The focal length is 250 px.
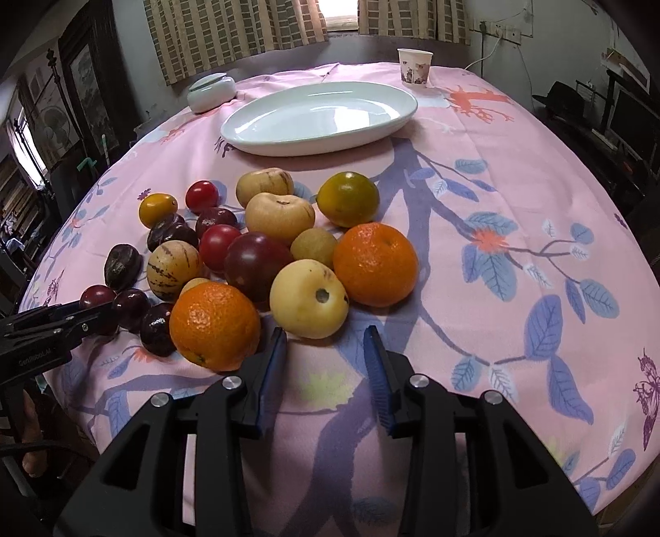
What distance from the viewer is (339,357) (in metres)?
0.12

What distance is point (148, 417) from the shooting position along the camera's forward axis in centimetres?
5.1

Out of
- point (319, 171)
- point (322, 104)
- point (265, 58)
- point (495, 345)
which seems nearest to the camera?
point (495, 345)

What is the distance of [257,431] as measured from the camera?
61mm

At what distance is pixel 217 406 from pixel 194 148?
401mm

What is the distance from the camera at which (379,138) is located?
22.7 centimetres

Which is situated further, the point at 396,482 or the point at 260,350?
the point at 260,350

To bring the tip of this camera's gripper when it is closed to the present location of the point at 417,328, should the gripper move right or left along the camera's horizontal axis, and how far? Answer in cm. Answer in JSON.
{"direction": "right", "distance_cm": 4.6}

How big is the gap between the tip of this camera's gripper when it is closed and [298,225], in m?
0.07

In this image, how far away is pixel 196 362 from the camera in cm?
10.5

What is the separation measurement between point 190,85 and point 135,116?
20.13 inches

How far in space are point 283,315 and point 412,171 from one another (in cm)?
17.6

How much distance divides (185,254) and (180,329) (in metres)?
0.06

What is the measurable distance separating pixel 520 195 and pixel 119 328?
35.0 centimetres

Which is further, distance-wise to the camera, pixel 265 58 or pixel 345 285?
pixel 265 58

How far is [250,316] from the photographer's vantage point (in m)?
0.11

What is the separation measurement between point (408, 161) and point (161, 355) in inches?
10.08

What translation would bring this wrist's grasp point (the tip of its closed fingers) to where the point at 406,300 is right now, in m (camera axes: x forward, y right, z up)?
(0.007, 0.043, 0.020)

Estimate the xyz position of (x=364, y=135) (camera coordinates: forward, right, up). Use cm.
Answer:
(21.1, 3.5, 12.5)

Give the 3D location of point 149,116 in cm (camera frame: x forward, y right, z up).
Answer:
(116.0, -120.2, 103.7)

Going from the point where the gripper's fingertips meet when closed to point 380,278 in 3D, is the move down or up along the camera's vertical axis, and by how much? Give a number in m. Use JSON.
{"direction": "up", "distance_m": 0.032}

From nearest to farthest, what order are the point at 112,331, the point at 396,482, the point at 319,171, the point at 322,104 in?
the point at 396,482 < the point at 112,331 < the point at 319,171 < the point at 322,104

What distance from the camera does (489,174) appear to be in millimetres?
194

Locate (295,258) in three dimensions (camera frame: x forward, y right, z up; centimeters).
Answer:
(14.6, -1.8, 0.7)

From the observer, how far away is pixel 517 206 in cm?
16.2

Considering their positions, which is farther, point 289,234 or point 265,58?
point 265,58

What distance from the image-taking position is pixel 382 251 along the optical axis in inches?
4.75
